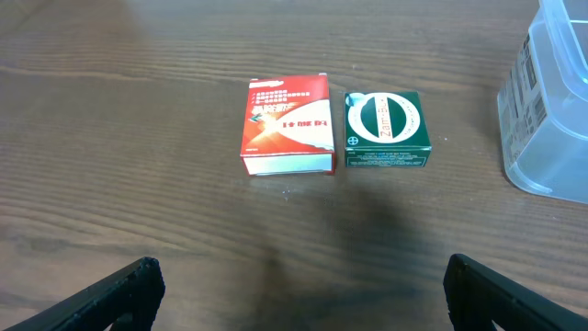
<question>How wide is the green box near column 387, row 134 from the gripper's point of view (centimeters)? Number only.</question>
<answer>6.1</answer>
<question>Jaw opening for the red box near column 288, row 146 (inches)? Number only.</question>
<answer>2.7</answer>
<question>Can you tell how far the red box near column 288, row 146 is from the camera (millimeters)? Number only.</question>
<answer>226</answer>
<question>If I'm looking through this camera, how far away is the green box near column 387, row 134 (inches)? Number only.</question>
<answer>8.9</answer>
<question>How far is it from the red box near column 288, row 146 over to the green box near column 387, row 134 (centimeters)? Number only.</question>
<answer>7.5</answer>
